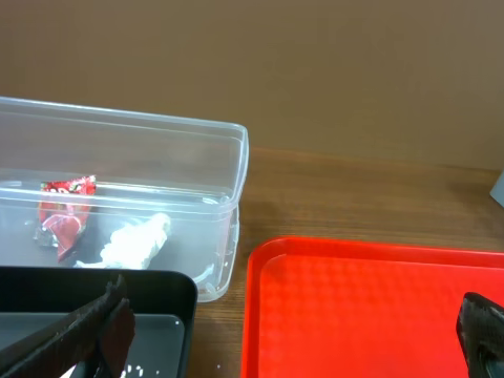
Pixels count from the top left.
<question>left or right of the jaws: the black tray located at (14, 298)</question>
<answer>Left.</answer>
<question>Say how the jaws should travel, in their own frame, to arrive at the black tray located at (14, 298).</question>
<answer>Left 21.5 cm; down 11.6 cm; forward 12.4 cm.</answer>
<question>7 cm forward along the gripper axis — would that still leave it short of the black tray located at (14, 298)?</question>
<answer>Yep.</answer>
